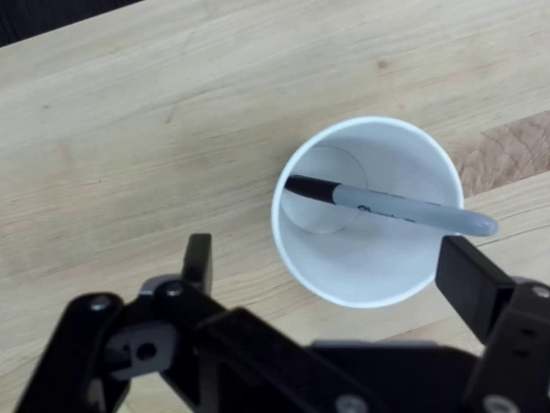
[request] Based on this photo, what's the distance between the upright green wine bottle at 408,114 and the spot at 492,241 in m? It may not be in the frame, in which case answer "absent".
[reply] absent
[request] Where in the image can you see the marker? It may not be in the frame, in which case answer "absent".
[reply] 393,208
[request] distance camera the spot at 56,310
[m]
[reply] ~0.290 m
